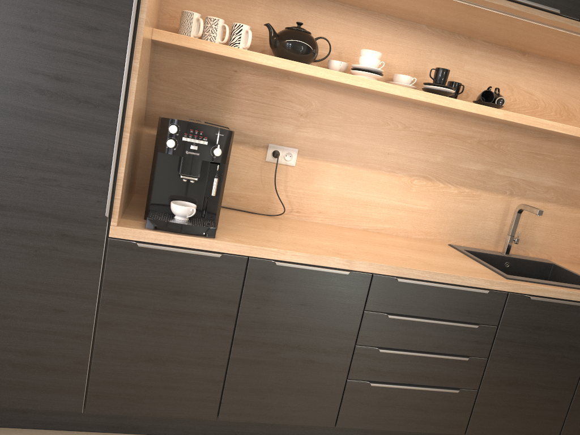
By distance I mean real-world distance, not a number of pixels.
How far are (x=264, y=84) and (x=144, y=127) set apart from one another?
1.90 ft

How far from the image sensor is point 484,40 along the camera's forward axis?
8.00ft

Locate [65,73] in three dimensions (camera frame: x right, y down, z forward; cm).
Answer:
(-71, -46, 160)

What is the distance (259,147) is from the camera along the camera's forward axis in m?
2.37

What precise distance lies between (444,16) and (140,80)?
1.30 meters

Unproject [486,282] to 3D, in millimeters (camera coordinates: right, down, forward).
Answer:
(819, 272, 2091)

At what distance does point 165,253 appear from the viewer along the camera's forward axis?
5.89 feet

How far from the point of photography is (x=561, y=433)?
237 cm

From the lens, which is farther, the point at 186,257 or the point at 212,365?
the point at 212,365

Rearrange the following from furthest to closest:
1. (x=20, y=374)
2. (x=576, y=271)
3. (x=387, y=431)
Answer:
(x=576, y=271), (x=387, y=431), (x=20, y=374)

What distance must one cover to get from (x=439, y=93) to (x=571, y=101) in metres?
0.88

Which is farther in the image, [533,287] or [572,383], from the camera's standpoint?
[572,383]

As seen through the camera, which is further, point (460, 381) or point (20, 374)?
point (460, 381)

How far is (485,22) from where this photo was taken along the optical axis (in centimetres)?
210

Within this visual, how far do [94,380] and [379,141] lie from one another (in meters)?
1.64

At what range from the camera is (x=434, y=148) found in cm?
254

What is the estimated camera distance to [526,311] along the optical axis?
216 centimetres

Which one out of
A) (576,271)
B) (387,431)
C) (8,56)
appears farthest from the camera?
(576,271)

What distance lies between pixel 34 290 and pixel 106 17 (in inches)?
37.3

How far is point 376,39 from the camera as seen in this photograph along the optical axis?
7.72 ft

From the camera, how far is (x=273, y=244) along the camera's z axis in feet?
6.35

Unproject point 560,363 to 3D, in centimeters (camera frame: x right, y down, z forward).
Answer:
(122, 66, 227)

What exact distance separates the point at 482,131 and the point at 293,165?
1.00 metres
